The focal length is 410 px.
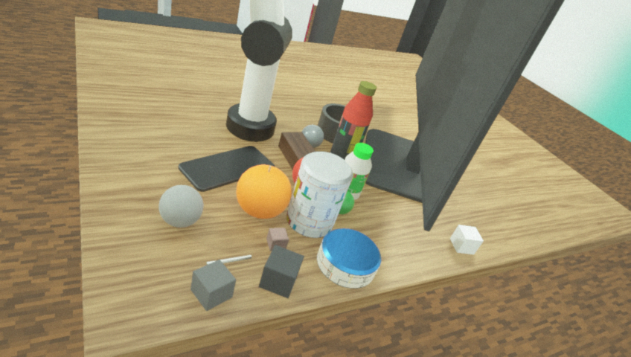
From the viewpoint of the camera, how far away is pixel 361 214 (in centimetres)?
68.2

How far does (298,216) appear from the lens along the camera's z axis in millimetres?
589

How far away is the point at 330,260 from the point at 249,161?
0.838 ft

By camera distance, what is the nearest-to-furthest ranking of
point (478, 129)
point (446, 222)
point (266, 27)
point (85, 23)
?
1. point (478, 129)
2. point (266, 27)
3. point (446, 222)
4. point (85, 23)

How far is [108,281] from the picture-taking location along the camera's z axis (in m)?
0.466

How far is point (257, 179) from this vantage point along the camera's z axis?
57.1 centimetres

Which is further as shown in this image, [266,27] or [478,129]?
[266,27]

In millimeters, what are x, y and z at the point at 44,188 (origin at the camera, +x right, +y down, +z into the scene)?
(-1111, 41, 1682)

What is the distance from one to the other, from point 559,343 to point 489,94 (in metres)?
1.726

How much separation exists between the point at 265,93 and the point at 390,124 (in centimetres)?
37.1

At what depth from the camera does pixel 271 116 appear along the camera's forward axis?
79.6 cm

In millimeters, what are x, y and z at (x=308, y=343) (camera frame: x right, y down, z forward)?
(-25, 578, 1433)

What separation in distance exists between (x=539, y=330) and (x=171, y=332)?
5.929 feet

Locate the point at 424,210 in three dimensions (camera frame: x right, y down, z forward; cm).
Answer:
(15.0, 4.5, 56.6)

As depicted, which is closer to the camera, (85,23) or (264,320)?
(264,320)

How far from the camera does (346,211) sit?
2.133 ft

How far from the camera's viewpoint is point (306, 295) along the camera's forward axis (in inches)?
20.55

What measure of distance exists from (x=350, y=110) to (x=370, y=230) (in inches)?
8.33

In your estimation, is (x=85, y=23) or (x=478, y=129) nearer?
(x=478, y=129)

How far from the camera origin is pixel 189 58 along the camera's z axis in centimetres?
99.1

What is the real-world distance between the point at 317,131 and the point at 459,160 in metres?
0.343

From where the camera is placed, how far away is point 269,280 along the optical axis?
50.0cm

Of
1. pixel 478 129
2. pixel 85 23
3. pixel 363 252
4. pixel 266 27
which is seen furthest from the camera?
pixel 85 23
